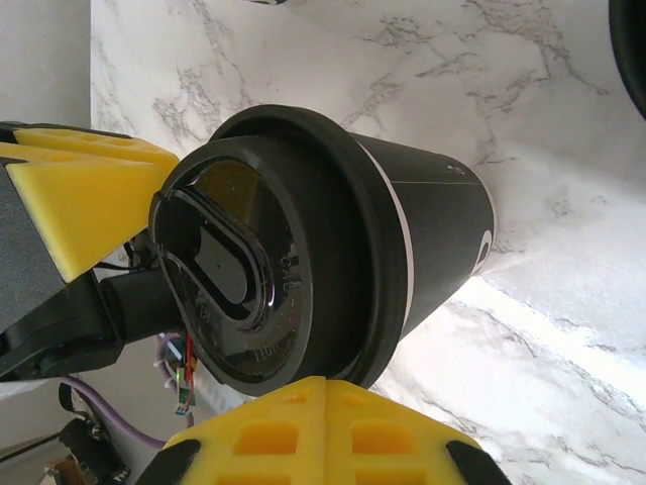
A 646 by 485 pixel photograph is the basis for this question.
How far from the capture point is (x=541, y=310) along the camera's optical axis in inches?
6.72

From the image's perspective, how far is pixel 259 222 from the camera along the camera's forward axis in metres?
0.099

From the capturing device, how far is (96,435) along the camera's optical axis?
0.636 metres

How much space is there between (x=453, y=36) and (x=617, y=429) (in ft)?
0.587

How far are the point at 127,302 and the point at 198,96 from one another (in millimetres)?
181

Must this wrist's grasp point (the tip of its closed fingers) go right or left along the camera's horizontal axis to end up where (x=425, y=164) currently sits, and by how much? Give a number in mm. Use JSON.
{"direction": "right", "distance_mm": 33}

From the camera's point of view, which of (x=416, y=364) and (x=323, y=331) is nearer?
(x=323, y=331)

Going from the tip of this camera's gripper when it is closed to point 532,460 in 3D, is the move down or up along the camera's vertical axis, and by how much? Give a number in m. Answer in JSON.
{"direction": "down", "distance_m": 0.064}

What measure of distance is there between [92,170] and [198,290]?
0.046 m

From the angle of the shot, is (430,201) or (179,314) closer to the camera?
(430,201)

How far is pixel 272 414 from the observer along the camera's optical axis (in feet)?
0.238

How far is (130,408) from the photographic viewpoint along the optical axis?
565 mm

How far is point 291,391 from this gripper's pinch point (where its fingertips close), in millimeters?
14

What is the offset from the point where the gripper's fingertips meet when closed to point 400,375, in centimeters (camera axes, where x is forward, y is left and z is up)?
(13.5, -4.4, -3.9)

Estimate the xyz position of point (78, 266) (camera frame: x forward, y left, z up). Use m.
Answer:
(0.113, 0.070, -0.006)

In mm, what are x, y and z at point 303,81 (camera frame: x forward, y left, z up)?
(242, 12, 100)

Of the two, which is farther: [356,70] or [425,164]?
[356,70]

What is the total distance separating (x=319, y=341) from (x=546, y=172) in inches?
5.01

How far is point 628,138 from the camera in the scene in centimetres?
14.1

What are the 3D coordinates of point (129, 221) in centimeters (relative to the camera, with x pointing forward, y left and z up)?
(12.2, 6.0, 0.7)

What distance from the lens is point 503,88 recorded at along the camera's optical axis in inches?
6.56

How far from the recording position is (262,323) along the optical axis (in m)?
0.103

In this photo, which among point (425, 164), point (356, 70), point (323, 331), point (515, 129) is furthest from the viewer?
point (356, 70)

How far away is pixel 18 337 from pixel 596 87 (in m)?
0.358

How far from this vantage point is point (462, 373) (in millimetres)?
201

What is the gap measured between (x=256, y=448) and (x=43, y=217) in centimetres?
8.5

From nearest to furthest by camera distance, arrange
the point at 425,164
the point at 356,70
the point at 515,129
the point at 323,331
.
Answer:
the point at 323,331
the point at 425,164
the point at 515,129
the point at 356,70
